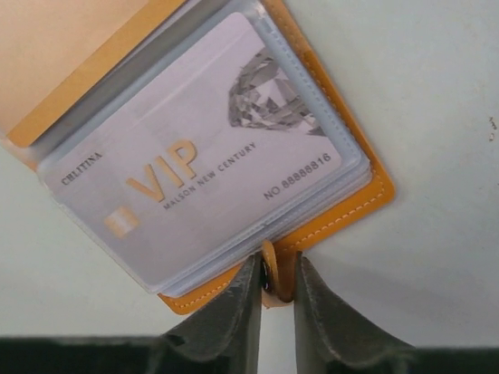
my fingertips and the pale credit card: how far apart, in centimeters?
About 5.1 centimeters
